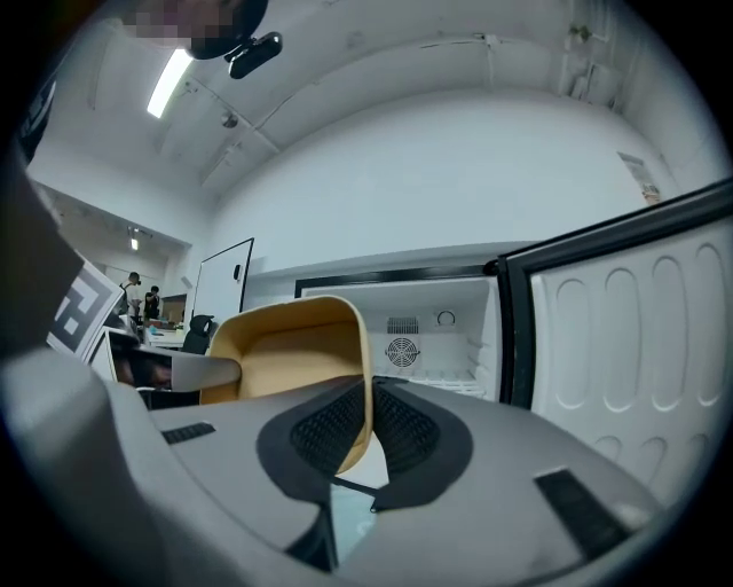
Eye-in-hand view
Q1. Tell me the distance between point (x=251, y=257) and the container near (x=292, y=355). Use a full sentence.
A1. distance from point (x=251, y=257) to the container near (x=292, y=355) is roughly 1.576 m

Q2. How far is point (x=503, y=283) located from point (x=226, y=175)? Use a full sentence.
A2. The distance separating point (x=503, y=283) and point (x=226, y=175) is roughly 3.356 m.

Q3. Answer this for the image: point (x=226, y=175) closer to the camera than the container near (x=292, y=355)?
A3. No.

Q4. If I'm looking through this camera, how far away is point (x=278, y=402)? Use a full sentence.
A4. From where the picture was taken, point (x=278, y=402) is about 0.065 m away.

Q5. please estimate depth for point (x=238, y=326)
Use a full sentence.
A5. In camera coordinates, point (x=238, y=326) has a depth of 0.151 m.

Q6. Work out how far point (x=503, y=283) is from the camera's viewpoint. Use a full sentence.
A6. Looking through the camera, point (x=503, y=283) is about 0.208 m away.

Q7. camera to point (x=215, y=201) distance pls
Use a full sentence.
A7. The depth of point (x=215, y=201) is 2.265 m.

